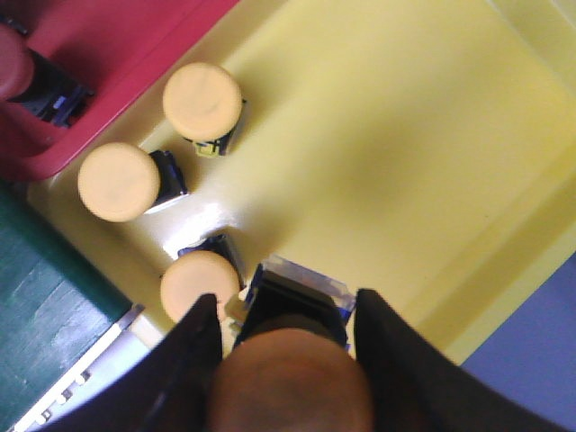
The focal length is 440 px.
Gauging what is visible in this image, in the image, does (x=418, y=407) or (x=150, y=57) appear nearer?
(x=418, y=407)

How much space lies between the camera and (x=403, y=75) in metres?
0.299

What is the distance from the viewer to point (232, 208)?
297 millimetres

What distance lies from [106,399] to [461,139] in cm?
28.4

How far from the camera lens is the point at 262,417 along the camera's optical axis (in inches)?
3.27

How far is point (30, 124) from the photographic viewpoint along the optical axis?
0.287m

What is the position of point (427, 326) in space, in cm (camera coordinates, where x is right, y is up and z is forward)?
(9.5, -8.0, 29.7)

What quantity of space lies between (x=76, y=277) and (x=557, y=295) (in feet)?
1.010

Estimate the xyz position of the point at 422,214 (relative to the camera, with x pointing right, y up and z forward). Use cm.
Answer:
(9.3, -0.6, 30.2)

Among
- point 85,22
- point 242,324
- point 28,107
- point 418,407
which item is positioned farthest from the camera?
point 85,22

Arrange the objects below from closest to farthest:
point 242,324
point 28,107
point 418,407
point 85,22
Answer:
point 418,407
point 242,324
point 28,107
point 85,22

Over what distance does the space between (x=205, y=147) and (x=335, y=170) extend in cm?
9.0

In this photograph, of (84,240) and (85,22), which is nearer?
(84,240)

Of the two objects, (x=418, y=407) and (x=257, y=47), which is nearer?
(x=418, y=407)

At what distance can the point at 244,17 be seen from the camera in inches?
11.09

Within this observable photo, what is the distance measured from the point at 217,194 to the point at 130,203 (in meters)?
0.085

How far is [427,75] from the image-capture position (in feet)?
0.982

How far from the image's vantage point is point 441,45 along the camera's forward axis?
299mm

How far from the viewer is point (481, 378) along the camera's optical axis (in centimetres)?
31.0

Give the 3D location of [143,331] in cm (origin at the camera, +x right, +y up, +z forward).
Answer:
(-8.5, -7.5, 26.7)

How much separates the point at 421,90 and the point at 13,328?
0.909 feet

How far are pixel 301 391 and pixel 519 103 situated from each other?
28.7 cm

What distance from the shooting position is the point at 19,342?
0.223m
